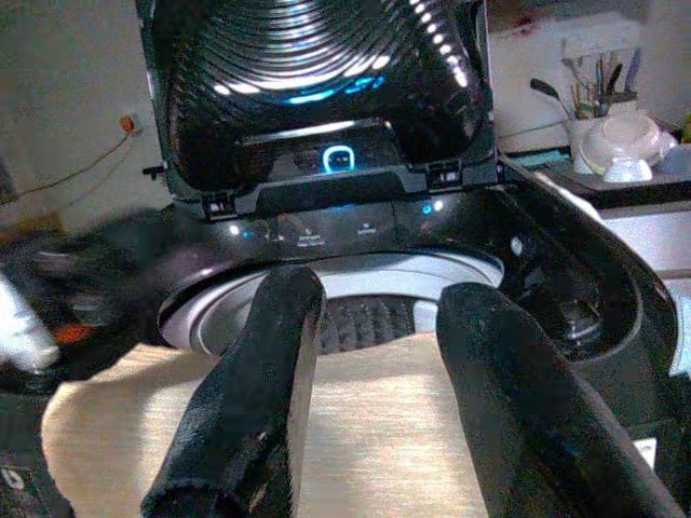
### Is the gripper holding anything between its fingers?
No, nothing can be seen held between the two fingers.

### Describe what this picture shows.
Two black gripper fingers reach toward an open black top-loading washing machine, with a tan surface below them and a counter holding utensils and bowls at the upper right.

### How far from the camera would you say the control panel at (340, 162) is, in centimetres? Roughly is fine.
About 59 centimetres.

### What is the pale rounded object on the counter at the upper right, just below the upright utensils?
It looks like a white bowl.

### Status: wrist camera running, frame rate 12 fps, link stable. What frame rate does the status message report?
The reported frame rate is 12 fps.

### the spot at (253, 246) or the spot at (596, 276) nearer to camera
The spot at (596, 276).

